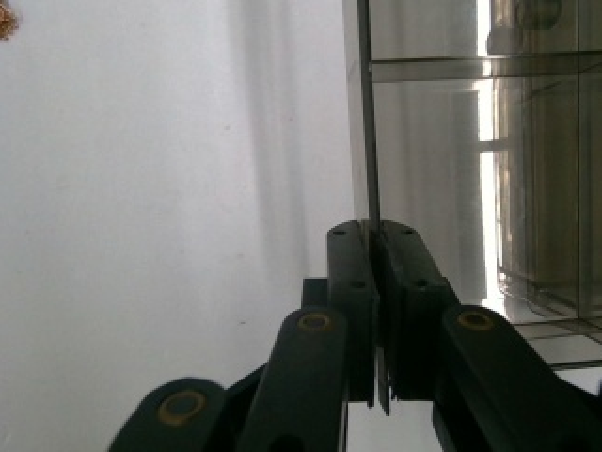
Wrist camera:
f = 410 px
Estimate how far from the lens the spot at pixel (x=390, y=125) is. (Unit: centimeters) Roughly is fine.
It's roughly 15 cm from the lens.
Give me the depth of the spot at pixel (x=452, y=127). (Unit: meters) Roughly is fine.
Depth: 0.15 m.
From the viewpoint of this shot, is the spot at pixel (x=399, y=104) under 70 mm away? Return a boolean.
False
